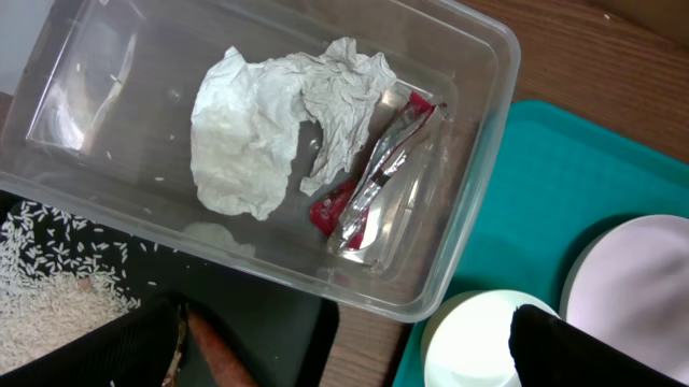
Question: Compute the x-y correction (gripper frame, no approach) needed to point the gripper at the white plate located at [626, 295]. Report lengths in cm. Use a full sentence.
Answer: In gripper coordinates, pointing the fingers straight at the white plate located at [626, 295] calls for a shift of 26.6 cm to the right and 15.7 cm down.

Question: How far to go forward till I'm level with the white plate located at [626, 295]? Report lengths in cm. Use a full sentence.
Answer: Along the tool axis, the white plate located at [626, 295] sits beyond the tool tip by 18.2 cm.

